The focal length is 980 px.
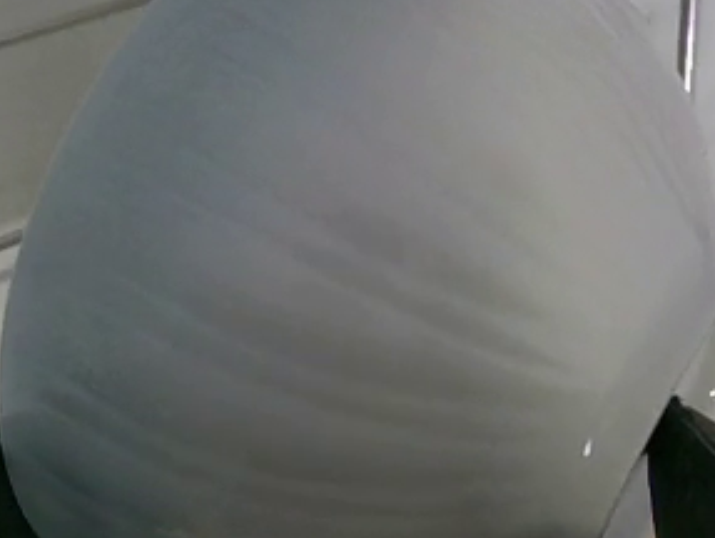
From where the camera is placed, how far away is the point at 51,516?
0.115m

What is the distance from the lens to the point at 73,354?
108 mm

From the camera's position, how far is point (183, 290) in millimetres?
104

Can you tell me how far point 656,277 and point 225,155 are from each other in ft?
0.181

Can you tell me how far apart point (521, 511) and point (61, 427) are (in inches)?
2.10

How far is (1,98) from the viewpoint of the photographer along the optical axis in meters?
0.174

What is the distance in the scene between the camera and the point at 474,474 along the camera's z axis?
0.357ft

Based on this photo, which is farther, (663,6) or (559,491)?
(663,6)

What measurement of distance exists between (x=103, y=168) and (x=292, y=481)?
40 millimetres

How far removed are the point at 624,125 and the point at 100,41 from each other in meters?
0.101

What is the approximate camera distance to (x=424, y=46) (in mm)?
109

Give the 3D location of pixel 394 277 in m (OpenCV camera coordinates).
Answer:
(0.004, 0.001, 0.105)

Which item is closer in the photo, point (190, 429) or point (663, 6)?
point (190, 429)

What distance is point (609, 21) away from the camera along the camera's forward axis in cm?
12.5

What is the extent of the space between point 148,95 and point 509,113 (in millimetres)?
40

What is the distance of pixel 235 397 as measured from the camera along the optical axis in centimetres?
10.4

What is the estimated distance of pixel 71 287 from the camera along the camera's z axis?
0.354 feet

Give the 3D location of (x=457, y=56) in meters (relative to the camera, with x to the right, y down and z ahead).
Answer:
(0.011, -0.024, 0.110)

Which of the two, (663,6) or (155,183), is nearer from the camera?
(155,183)

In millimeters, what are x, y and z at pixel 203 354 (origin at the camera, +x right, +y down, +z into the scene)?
(-16, 9, 104)

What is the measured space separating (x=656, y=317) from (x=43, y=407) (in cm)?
7.4
